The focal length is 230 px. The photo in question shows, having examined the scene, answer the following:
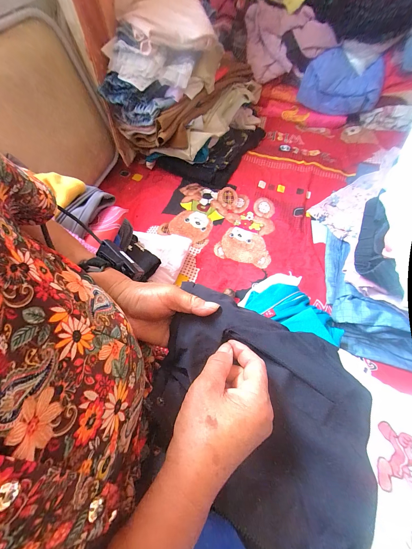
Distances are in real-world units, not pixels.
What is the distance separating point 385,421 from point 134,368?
0.261m

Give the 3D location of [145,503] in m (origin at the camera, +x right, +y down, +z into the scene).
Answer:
(-0.043, 0.161, 0.159)

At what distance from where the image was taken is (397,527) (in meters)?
0.203

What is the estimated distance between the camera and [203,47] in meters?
0.576

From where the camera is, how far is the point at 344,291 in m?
0.476

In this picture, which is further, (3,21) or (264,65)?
(264,65)

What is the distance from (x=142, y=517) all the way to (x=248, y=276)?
18.38 inches

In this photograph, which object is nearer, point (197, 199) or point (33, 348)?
point (33, 348)

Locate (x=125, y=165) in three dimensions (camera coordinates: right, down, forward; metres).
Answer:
(-0.274, -0.371, 0.772)

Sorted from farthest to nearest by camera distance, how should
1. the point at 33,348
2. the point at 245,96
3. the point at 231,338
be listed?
the point at 245,96
the point at 231,338
the point at 33,348

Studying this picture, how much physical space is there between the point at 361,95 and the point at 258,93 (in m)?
0.350

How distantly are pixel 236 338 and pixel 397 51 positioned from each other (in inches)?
40.94

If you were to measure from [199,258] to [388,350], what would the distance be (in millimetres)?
448

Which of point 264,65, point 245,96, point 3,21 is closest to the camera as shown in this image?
point 3,21

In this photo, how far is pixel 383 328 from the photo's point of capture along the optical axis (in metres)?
0.423

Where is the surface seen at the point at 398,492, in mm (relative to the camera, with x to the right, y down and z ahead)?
(178, 203, 211)

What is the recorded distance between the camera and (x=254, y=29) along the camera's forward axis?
2.279 ft

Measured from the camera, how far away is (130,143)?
2.421 ft

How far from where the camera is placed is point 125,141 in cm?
73.9

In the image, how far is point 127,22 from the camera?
553 mm

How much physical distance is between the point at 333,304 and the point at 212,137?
0.565m

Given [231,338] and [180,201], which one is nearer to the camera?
[231,338]

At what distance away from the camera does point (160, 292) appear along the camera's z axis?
0.253 meters
